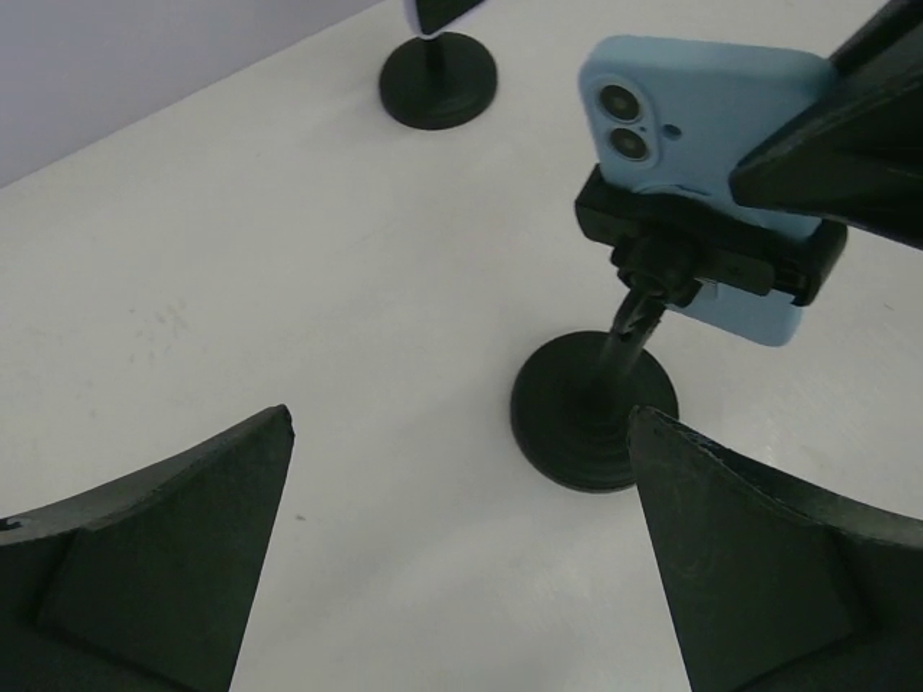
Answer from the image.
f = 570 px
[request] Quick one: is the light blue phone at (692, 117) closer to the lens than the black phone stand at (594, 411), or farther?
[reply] closer
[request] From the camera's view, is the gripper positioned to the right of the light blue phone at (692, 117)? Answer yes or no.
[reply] no
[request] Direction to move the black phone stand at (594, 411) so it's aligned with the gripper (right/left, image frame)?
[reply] left
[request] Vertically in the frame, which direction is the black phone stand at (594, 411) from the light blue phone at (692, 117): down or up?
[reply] down
